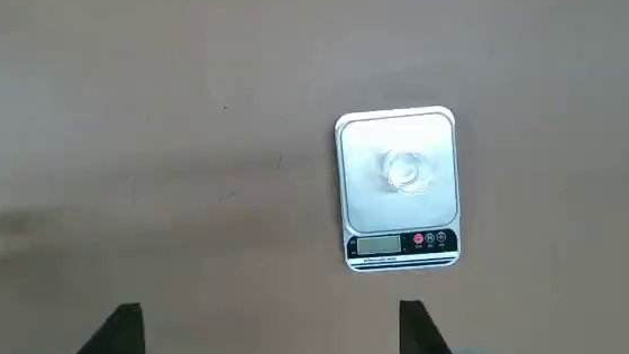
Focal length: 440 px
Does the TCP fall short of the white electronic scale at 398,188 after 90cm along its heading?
no

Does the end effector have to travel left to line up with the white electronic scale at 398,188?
no

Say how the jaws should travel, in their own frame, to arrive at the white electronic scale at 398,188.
right by 12.8cm / down by 3.4cm / forward by 37.4cm

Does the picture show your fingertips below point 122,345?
no

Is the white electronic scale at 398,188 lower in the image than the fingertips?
no

